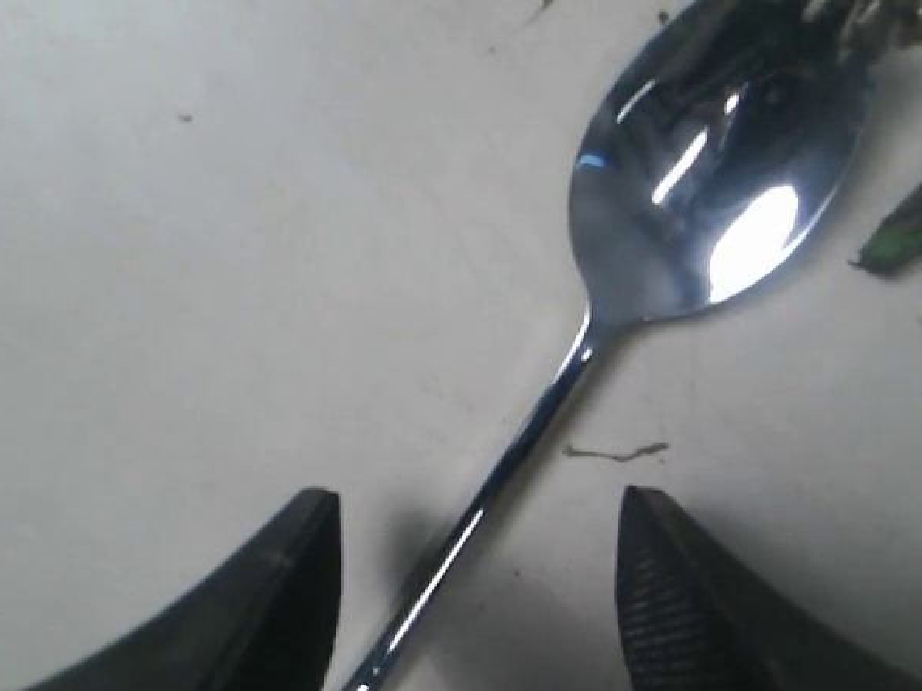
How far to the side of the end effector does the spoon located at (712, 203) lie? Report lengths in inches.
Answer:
That's 1.5 in to the right.
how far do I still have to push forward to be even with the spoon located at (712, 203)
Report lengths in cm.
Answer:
The spoon located at (712, 203): 2.1 cm.
